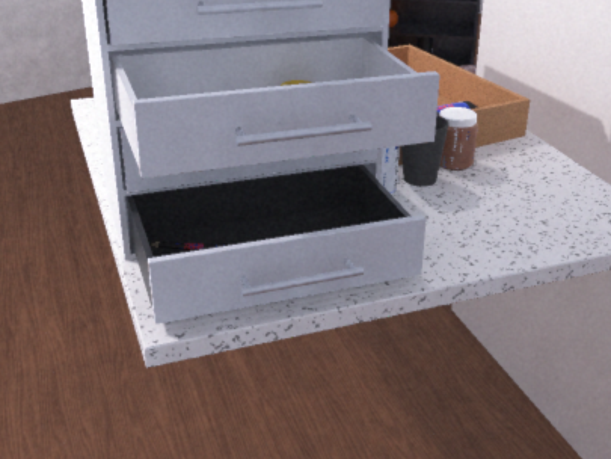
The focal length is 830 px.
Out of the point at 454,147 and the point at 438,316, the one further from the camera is the point at 438,316.
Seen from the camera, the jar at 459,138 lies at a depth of 4.6ft.
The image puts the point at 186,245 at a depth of 3.9ft.
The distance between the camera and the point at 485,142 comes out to 5.1ft.
